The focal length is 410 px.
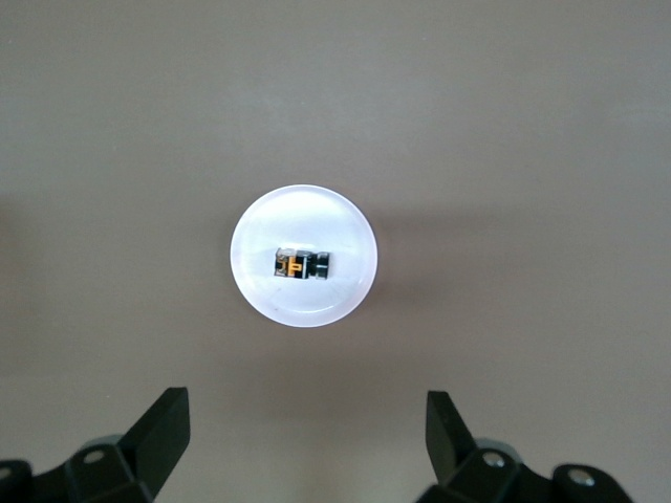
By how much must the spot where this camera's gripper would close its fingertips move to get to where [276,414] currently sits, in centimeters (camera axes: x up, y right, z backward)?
(-17.1, -7.7, -41.3)

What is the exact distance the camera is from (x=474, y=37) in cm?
47.3

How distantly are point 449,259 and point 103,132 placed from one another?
1.524ft

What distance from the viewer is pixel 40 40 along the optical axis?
0.478 meters

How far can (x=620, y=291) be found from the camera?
1.756 ft

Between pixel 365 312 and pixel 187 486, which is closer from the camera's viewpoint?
pixel 365 312

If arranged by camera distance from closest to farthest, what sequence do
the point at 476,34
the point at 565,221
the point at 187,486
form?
the point at 476,34 → the point at 565,221 → the point at 187,486

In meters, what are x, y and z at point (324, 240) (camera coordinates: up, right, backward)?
(0.016, -0.018, -0.524)

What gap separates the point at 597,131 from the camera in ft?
1.618

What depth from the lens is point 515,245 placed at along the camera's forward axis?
0.524 meters

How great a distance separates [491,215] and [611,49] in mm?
234

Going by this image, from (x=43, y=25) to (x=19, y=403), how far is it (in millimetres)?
507

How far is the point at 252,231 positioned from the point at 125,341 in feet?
0.786

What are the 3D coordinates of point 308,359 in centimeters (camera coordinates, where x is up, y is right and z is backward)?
(-14.7, -4.0, -56.0)

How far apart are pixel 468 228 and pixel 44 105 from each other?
0.548 m

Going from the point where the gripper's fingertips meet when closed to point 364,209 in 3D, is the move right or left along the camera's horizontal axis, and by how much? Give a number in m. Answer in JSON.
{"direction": "right", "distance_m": 0.044}

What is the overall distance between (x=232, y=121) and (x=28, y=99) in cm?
25.0

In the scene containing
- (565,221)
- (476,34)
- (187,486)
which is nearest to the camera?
(476,34)

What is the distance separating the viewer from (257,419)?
579 millimetres

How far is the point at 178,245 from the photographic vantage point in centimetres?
52.8

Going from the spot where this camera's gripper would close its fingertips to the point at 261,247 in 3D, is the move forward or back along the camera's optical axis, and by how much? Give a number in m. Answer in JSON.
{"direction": "forward", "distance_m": 0.363}

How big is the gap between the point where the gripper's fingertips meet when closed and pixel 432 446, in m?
0.050

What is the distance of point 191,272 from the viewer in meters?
0.536

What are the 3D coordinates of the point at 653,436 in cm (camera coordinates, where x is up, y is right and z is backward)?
(-26.2, 45.1, -57.6)

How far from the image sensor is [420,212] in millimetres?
516

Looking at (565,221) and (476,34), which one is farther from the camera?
(565,221)

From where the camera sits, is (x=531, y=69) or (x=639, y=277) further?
(x=639, y=277)
